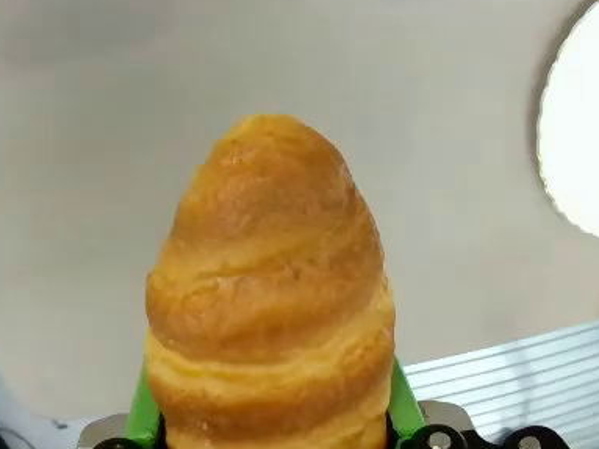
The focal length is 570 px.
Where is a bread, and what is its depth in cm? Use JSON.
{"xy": [269, 301], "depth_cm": 9.6}
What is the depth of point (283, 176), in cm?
9.9
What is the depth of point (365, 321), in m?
0.102
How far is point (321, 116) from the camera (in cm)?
38.0
